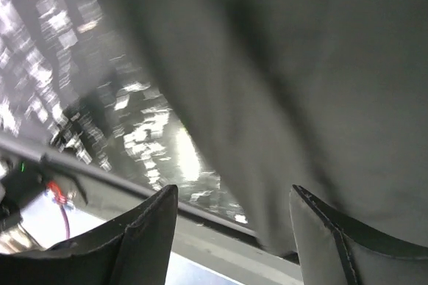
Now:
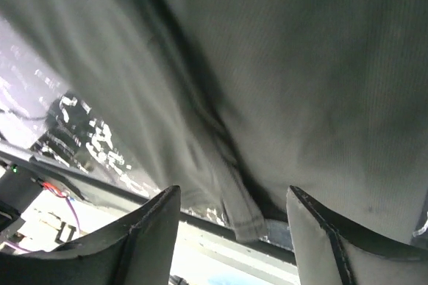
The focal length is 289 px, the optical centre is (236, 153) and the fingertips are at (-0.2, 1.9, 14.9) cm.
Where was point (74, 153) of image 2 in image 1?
[106, 145]
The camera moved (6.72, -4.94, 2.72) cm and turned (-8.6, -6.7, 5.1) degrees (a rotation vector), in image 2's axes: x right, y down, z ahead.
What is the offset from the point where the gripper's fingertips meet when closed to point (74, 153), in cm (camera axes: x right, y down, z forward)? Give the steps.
In image 1: (106, 145)
Lens distortion: small
Corrected for the turn = (106, 145) rotated by (8.6, 6.7, -5.1) degrees = (141, 112)
Parallax in x = 141 - 74 = 67 px
Pixels from centre = 141 - 236 = -95 px
Depth = (focal length * move right - pixels from centre * move ahead) / parallax = (289 * 6.72 - (-95) * 2.72) / 67 = (1942.08 - (-258.4)) / 67 = 2200.48 / 67 = 32.8 cm
Right of the camera: about -18.5 cm
Down from the camera: about -0.1 cm
From the fingertips = (right, down, depth) - fingertips = (-18.5, -0.1, 32.8) - (-0.2, 1.9, 14.9) = (-18.3, -2.0, 17.9) cm
If I closed now, would that point be between the fingertips? no
